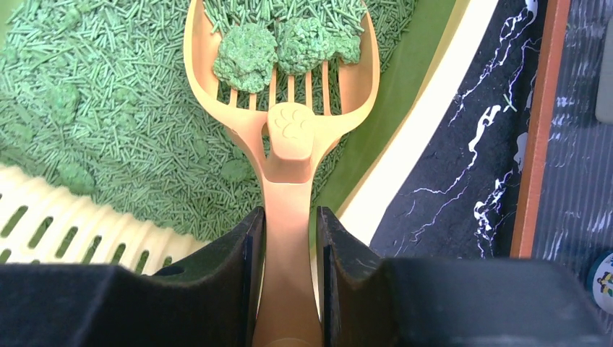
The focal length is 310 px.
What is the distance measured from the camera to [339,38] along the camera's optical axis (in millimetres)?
187

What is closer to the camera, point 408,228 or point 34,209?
point 34,209

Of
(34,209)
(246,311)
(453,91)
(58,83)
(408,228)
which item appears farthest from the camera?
(408,228)

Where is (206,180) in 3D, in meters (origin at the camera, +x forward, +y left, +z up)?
(0.230, 0.074, -0.003)

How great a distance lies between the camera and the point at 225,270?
2.86 inches

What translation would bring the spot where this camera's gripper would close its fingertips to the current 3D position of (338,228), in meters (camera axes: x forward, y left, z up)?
(-0.037, -0.019, -0.001)

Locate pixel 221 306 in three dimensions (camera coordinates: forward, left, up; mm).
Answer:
(65, 18, -27)

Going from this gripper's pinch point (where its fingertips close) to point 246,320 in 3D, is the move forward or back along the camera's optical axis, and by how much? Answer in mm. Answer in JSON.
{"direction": "back", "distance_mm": 57}

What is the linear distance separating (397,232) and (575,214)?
0.649 feet

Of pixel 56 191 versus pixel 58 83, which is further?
pixel 58 83

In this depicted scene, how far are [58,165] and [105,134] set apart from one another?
0.129 ft

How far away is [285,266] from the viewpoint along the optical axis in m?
0.12

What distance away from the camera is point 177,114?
223 millimetres

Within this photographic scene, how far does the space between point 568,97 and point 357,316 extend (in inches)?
14.60

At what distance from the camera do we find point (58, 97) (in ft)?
0.64

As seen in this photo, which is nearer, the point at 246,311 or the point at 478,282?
the point at 478,282

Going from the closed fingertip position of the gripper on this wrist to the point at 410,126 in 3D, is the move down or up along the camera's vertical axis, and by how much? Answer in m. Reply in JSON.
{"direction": "up", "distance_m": 0.039}

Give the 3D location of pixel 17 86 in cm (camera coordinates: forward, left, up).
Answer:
(20.6, 19.2, 6.0)

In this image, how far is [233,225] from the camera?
0.23m

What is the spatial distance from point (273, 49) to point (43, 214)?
0.14 m

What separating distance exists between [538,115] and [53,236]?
0.37 meters

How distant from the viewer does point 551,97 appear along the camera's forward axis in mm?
283

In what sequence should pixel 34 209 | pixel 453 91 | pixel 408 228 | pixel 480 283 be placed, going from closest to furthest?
pixel 480 283
pixel 453 91
pixel 34 209
pixel 408 228

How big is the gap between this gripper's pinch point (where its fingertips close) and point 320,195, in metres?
0.10

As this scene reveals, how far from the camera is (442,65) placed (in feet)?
0.41

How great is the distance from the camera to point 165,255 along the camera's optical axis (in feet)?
0.54

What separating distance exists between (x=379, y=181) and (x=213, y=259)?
0.08 meters
